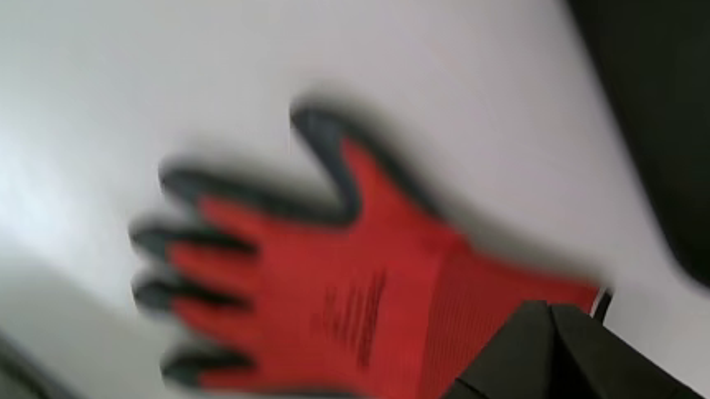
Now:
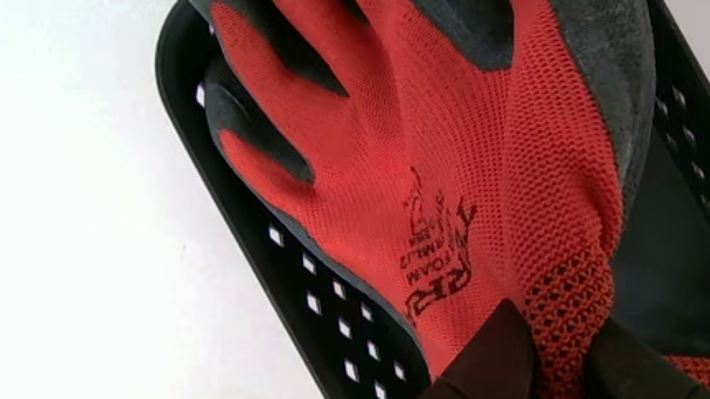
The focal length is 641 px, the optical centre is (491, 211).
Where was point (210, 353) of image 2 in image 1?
[491, 148]
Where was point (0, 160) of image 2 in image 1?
out of view
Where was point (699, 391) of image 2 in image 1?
on the gripper
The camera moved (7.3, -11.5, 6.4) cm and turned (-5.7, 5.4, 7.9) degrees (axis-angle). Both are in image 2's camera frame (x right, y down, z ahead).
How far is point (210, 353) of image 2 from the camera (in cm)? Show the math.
Match in image 1: (491, 148)
Lens distortion: small
Without the rotation = (491, 148) rotated by (5.7, -5.4, -7.9) degrees = (417, 87)
Parallax in y = 87 - 353 = -266 px
Pixels from centre = 87 - 211 = -124 px
Depth = (focal length * move down - pixels from centre * move ahead) / parallax = (641 * (-11.5) - (-124) * 6.4) / (-266) = (-7371.5 - (-793.6)) / (-266) = -6577.9 / (-266) = 24.7 cm
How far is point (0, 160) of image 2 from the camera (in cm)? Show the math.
Match in image 1: out of view, so can't triangulate
Estimated depth: about 24.4 cm
